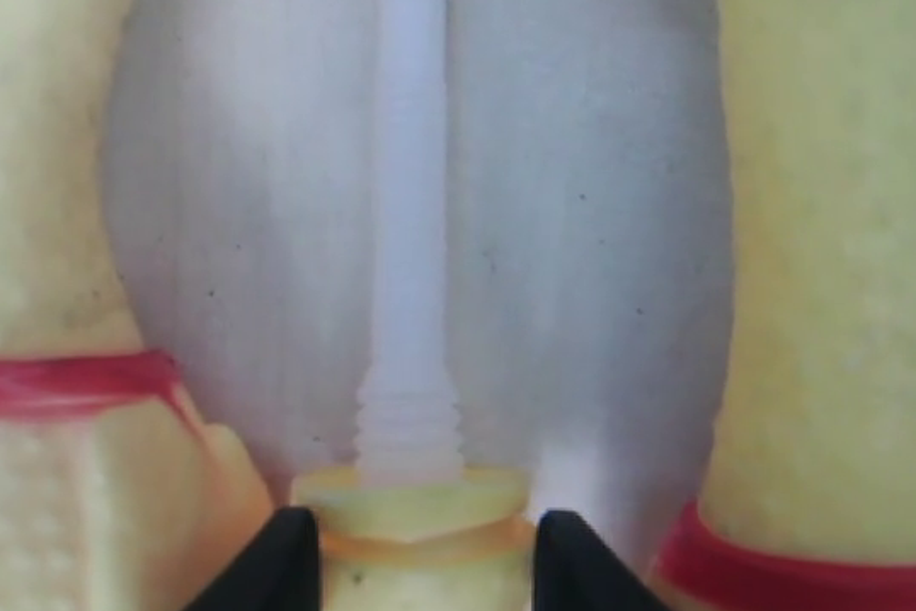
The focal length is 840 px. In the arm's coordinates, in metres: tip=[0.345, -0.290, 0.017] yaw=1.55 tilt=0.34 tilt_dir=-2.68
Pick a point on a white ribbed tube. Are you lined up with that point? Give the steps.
White ribbed tube: at (409, 419)
Where the gripper would land: (435, 570)
Gap right in the image ≈ -0.007 m
Gap up in the image ≈ 0.018 m
Image right, in the arm's axes = (cos(yaw), sin(yaw)) = (cos(1.55), sin(1.55)) = (0.021, 1.000)
Image up, in the arm's axes = (-sin(yaw), cos(yaw)) = (-1.000, 0.021)
Move = gap right * image right + gap up * image up = -0.007 * (0.021, 1.000) + 0.018 * (-1.000, 0.021) = (-0.018, -0.007) m
Target = tip + move = (0.345, -0.290) + (-0.018, -0.007) = (0.327, -0.297) m
Length of the move = sqrt((-0.018)^2 + (-0.007)^2) = 0.019 m
Lined up (within 0.02 m)? 0.019 < 0.02, so yes
